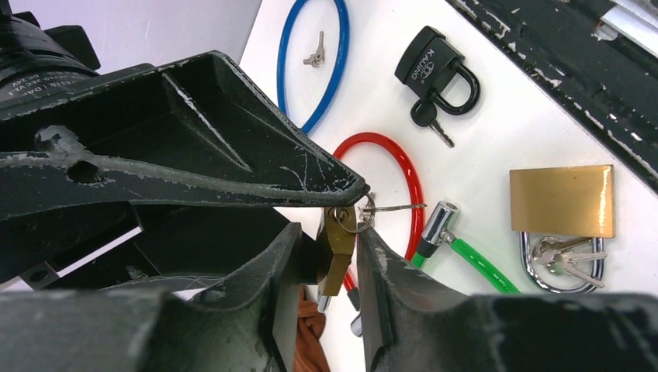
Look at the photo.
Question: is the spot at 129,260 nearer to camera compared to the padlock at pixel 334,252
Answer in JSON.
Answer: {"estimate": false}

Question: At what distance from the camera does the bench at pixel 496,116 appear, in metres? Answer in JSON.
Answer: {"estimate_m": 0.293}

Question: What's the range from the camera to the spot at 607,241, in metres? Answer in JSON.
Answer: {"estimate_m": 0.234}

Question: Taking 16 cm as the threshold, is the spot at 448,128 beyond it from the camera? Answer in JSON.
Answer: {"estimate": true}

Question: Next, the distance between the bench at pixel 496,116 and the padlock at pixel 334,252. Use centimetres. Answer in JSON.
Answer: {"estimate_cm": 24.1}

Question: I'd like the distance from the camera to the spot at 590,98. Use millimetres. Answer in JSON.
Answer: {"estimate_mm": 240}

